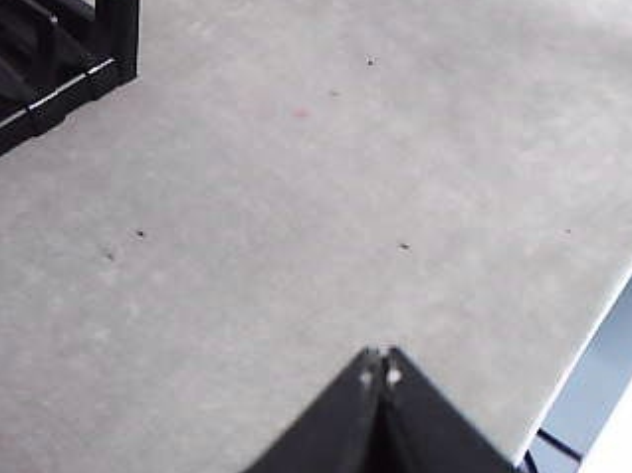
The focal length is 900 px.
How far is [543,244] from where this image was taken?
602mm

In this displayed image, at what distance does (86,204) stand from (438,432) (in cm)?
48.1

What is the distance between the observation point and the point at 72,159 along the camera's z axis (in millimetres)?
579

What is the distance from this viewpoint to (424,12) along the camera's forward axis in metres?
0.76

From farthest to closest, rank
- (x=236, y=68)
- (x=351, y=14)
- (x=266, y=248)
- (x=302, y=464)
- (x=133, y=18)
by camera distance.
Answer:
1. (x=351, y=14)
2. (x=236, y=68)
3. (x=133, y=18)
4. (x=266, y=248)
5. (x=302, y=464)

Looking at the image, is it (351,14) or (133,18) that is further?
(351,14)

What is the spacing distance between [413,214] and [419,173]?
4.1 cm

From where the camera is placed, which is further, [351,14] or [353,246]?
[351,14]

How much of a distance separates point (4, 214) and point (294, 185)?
17.7 centimetres

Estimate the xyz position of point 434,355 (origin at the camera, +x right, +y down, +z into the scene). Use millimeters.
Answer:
(70, 70, 529)

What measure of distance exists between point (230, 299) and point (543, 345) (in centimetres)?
19.2

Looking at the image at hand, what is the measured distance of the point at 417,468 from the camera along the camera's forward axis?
9.4 cm

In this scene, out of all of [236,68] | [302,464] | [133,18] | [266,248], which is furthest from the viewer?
[236,68]

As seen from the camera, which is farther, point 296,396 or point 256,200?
point 256,200

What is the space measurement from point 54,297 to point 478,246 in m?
0.27

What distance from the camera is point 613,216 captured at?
0.63m

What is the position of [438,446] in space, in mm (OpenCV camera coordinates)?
(13, 23, 98)

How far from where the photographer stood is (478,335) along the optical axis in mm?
543

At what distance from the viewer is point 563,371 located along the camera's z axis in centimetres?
53.7

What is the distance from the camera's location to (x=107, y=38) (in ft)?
1.98

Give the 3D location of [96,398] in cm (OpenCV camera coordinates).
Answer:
(-11.2, 8.3, 47.5)

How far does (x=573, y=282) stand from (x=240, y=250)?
0.22m

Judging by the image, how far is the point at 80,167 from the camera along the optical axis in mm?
576
